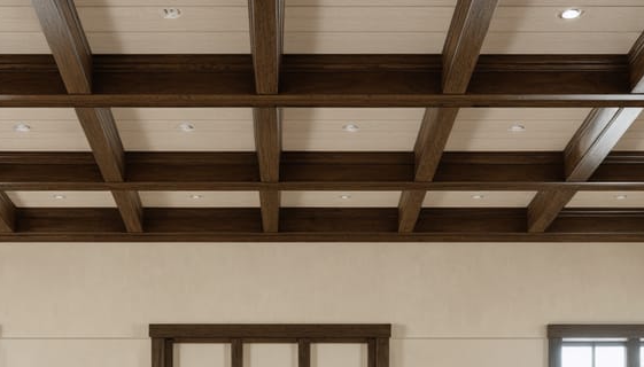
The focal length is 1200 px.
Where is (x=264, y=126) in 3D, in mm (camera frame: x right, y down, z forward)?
(-373, -370, 7780)

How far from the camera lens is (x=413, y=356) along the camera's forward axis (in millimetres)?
10598

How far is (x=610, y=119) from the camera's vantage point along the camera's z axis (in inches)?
311

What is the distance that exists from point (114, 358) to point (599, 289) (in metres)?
4.32

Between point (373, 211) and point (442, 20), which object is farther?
point (373, 211)

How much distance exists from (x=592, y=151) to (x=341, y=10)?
9.01 feet

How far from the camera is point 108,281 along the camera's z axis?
10575 millimetres

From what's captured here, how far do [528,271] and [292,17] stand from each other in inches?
198

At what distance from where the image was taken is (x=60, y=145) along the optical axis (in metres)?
8.73

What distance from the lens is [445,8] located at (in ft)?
20.8

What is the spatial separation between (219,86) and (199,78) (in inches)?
5.5

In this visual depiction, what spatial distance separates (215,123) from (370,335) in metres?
3.07

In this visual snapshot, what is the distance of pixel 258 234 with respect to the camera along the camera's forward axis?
34.6 ft

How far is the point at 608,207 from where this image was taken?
10566mm

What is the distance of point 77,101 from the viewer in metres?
7.05

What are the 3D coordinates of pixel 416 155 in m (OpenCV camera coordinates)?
(0.70, -0.21, 8.90)

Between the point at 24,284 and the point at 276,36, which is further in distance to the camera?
the point at 24,284

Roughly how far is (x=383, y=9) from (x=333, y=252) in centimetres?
459

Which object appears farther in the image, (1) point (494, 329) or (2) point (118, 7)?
(1) point (494, 329)

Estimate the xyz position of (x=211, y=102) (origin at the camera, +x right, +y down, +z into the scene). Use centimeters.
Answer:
(-66, -48, 711)

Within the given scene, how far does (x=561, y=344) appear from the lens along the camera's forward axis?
10.7 meters
